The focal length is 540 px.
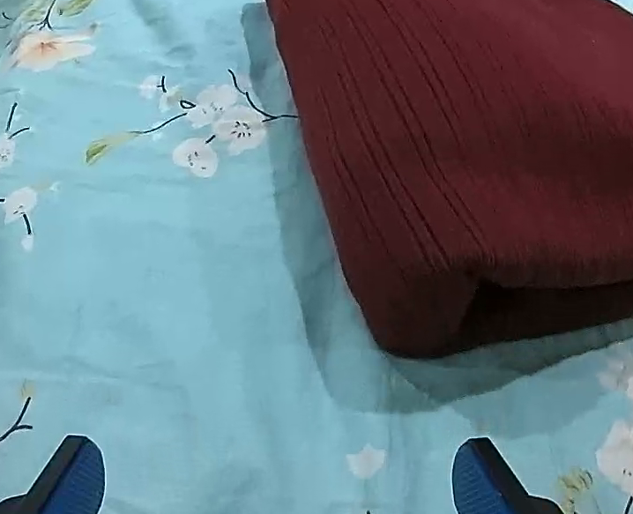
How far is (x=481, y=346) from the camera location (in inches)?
7.23

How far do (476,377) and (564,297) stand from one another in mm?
44

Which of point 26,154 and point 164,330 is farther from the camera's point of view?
point 26,154

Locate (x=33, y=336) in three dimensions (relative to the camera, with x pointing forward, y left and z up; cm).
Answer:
(17.8, 10.2, -2.8)

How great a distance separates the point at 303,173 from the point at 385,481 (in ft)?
0.425

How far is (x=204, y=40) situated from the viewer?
0.961 feet

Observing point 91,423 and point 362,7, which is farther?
point 362,7

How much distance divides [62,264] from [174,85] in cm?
12.1

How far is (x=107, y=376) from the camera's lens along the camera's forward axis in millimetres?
171

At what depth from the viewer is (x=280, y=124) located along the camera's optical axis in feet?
0.813

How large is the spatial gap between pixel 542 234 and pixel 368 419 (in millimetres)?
79

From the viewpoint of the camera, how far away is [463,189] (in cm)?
15.5

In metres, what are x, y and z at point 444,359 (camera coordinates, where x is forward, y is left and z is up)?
(0.181, -0.044, -0.034)

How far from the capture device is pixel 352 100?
7.18 inches

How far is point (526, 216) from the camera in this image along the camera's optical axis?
0.506 ft

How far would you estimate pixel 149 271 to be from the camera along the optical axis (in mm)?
198

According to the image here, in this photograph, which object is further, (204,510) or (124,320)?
(124,320)

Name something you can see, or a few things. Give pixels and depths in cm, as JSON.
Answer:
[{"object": "dark red knit garment", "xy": [510, 130], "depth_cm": 16.4}, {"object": "turquoise floral bedspread", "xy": [23, 280], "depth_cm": 19.1}]
